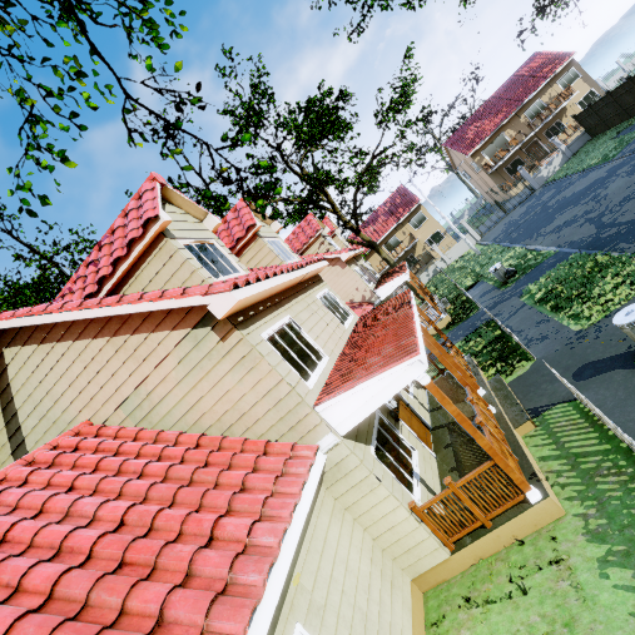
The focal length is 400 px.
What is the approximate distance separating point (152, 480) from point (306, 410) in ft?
8.71

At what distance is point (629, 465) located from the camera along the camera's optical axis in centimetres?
643

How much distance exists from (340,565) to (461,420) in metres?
2.95

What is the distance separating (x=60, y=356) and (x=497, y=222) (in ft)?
126

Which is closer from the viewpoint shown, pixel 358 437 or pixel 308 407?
pixel 308 407

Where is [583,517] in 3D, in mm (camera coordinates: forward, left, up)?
(6219, -4081, -3088)

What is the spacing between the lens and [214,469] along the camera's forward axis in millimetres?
6253

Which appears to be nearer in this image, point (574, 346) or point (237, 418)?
point (237, 418)

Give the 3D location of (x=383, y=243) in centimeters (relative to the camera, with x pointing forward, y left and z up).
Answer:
(4902, -803, 899)

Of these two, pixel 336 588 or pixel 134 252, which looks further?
pixel 134 252

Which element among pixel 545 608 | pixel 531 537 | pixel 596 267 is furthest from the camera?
pixel 596 267

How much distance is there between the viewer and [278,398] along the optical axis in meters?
7.06

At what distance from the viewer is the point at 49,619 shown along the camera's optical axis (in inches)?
149

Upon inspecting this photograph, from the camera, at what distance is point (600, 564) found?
5456 millimetres

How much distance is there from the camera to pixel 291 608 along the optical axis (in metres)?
4.94

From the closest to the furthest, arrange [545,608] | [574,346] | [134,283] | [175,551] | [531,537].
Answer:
[175,551]
[545,608]
[531,537]
[134,283]
[574,346]

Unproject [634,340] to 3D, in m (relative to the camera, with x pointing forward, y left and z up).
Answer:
(8.05, -6.28, -0.45)

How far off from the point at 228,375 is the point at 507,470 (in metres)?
4.96

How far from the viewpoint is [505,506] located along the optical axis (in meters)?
6.73

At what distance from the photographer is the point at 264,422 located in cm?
721

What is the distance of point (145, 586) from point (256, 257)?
941cm

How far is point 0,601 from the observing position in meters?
4.03

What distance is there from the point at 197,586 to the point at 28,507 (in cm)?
300
